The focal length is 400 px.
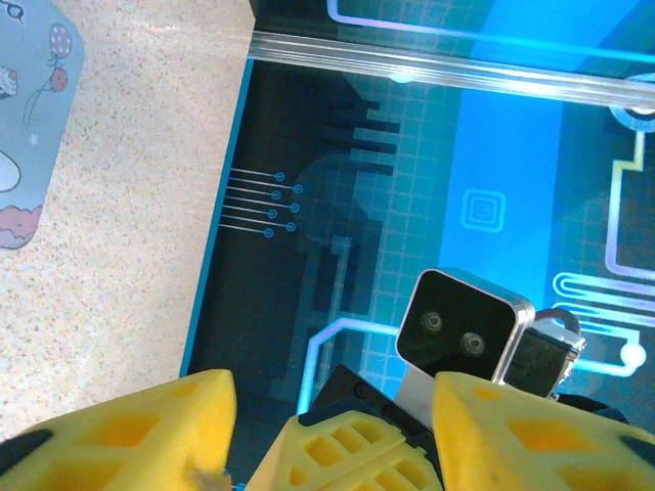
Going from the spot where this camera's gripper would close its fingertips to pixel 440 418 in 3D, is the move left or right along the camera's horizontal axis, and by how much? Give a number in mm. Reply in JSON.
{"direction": "right", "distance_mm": 24}

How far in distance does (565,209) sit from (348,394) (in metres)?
0.708

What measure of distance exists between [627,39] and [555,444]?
81.1 cm

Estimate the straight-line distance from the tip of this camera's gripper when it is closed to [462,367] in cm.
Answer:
7.8

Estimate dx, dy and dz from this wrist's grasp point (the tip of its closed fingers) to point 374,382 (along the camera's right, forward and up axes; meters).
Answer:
(0.081, 0.605, -0.206)

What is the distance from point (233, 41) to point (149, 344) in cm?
49.1

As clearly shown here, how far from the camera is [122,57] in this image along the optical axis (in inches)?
14.93

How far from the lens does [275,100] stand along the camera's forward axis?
0.787 m

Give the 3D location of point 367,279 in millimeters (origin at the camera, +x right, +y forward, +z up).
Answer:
(73, 725, -63)

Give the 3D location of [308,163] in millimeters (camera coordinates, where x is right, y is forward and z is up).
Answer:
(-36, 764, 157)

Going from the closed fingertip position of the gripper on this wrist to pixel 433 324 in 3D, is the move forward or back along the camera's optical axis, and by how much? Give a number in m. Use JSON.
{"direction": "forward", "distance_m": 0.066}

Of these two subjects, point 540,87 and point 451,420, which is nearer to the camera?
point 451,420

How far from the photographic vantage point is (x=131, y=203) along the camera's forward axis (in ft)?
1.433

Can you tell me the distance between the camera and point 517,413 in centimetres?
7.0

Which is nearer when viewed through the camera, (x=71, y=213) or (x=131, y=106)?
(x=71, y=213)

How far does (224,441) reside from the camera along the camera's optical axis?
3.44 inches

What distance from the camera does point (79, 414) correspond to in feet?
0.227

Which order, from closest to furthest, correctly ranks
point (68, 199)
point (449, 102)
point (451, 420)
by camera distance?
point (451, 420), point (68, 199), point (449, 102)

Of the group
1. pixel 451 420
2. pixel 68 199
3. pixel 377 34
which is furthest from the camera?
pixel 377 34

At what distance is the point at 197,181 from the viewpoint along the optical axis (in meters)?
0.600

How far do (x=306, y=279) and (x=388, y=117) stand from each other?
0.350 meters

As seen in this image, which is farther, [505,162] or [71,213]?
[505,162]

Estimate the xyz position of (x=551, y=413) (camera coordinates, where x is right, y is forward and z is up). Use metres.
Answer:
(0.039, 0.070, -0.030)

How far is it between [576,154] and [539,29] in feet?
0.776

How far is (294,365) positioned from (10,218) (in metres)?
0.566

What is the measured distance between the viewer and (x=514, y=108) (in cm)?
75.5

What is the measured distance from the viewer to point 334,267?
73.2 cm
